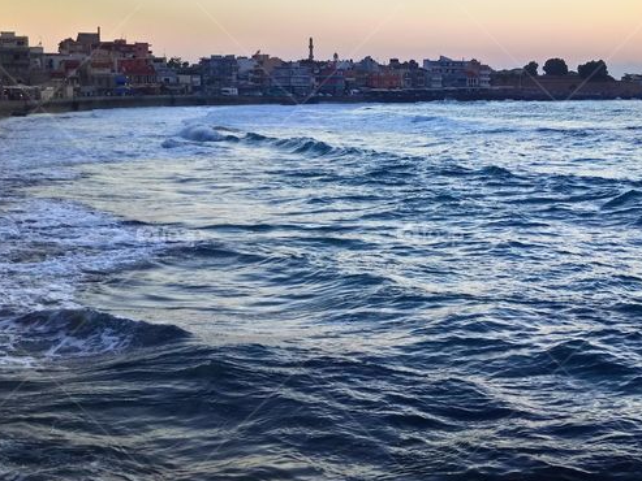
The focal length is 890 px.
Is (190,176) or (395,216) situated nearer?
(395,216)

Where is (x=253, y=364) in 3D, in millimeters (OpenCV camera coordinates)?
(-626, 1166, 8523)

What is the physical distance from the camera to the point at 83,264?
1348 centimetres

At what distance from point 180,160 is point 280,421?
30.5 metres

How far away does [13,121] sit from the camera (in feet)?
259

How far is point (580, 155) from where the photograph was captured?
38.4 m

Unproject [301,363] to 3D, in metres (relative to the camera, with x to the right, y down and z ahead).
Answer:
(-0.18, 1.17, 8.61)

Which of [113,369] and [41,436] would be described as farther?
[113,369]

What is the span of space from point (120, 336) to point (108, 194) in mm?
14663

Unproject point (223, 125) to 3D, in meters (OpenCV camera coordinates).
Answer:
(-7.80, -9.31, 72.20)

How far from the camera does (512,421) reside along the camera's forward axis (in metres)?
7.00

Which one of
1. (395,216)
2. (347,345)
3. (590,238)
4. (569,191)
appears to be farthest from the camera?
(569,191)

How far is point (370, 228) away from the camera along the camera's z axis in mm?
18057

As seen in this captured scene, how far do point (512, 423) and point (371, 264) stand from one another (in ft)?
23.3

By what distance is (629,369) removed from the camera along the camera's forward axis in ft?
27.1

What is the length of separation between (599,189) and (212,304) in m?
16.0

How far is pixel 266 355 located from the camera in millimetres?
8850

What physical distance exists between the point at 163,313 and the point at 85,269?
301cm

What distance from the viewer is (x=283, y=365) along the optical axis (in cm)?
852

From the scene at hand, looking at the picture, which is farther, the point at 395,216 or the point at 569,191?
the point at 569,191

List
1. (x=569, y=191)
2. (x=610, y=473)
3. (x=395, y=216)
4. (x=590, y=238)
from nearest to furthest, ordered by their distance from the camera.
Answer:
(x=610, y=473) < (x=590, y=238) < (x=395, y=216) < (x=569, y=191)

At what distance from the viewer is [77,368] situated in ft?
27.7

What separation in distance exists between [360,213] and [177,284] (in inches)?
335
